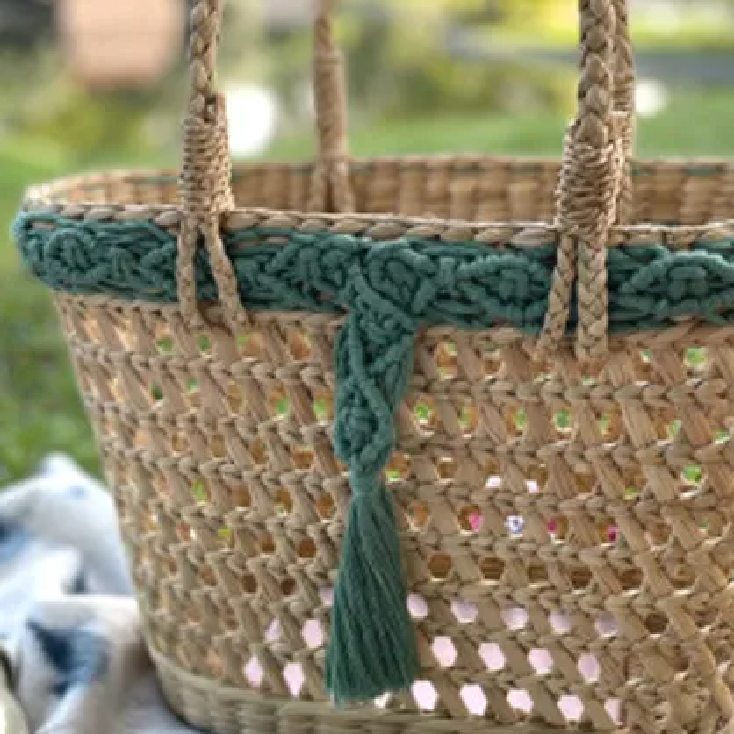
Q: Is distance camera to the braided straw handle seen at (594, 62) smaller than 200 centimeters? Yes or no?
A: yes
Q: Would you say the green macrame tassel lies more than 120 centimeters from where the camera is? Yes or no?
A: no
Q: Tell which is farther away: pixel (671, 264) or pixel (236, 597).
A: pixel (236, 597)
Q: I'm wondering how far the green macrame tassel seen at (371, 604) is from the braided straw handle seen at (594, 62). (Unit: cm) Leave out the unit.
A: 26.3
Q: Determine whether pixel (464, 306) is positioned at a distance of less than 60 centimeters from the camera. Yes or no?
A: no
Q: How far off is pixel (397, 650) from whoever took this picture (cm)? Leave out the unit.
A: 92.8
